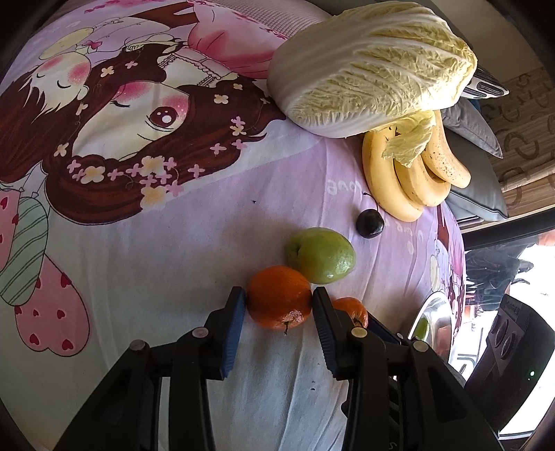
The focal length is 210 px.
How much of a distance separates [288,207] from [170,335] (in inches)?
4.68

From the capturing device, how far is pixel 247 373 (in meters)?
0.119

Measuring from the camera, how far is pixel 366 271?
19.2cm

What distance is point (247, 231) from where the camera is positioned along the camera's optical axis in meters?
0.138

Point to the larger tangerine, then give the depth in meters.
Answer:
(279, 300), 0.109 meters

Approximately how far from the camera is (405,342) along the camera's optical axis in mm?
138

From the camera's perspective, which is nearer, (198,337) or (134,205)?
(198,337)

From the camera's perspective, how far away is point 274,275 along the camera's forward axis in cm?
11.5

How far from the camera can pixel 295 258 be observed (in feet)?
0.447

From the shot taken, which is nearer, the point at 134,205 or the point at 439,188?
the point at 134,205

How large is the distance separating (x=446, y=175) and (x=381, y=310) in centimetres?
18.2

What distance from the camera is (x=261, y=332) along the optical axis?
0.427 feet

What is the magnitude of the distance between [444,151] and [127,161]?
28.5cm

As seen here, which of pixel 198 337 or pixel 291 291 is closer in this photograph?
pixel 198 337

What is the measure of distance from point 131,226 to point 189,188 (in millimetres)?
43

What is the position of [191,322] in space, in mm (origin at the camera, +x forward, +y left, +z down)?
(110, 50, 49)

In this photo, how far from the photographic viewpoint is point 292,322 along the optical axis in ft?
0.370

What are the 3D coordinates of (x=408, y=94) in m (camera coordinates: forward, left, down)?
(0.096, -0.087, -0.096)
